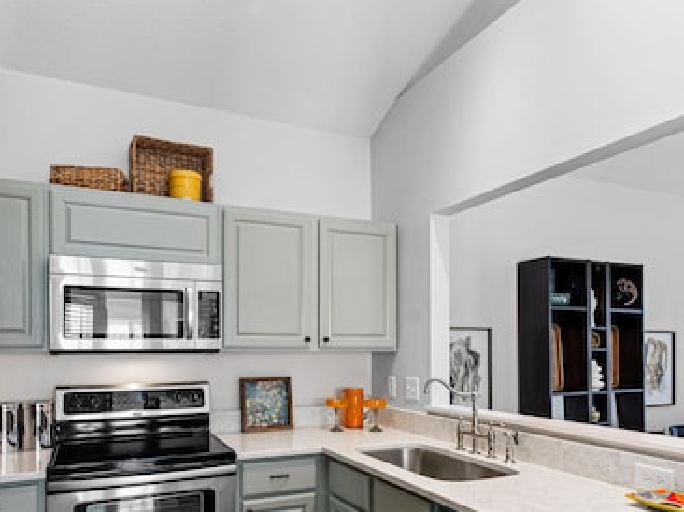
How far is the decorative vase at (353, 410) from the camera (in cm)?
320.3
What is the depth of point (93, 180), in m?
2.573
